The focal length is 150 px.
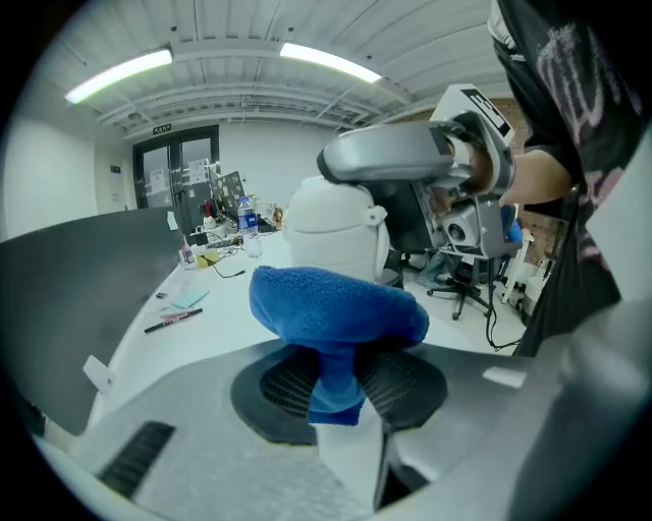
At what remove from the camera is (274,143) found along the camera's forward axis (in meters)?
2.719

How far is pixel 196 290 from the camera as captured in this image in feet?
1.107

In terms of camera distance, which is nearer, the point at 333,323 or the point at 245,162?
the point at 333,323

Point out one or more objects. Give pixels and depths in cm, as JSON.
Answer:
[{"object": "blue cloth", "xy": [336, 306], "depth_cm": 6.8}]

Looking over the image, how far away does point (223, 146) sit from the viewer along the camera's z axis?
2.283 meters

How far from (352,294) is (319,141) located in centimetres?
412.0

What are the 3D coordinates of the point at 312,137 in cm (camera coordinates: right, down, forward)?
(-43.7, -277.6, 302.3)

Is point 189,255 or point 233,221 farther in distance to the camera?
point 233,221

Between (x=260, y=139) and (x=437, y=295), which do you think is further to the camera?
(x=260, y=139)

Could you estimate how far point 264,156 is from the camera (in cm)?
272.2

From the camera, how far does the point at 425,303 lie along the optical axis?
1.437 meters

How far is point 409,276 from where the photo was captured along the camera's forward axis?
6.469ft

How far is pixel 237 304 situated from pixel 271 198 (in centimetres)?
328.6

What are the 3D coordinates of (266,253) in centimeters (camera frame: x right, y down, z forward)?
(-26.6, -1.6, 60.6)

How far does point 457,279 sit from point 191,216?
426.6cm

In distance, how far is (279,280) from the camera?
0.234 feet

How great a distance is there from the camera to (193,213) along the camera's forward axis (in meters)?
2.427

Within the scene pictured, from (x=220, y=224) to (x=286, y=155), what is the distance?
272.9 cm
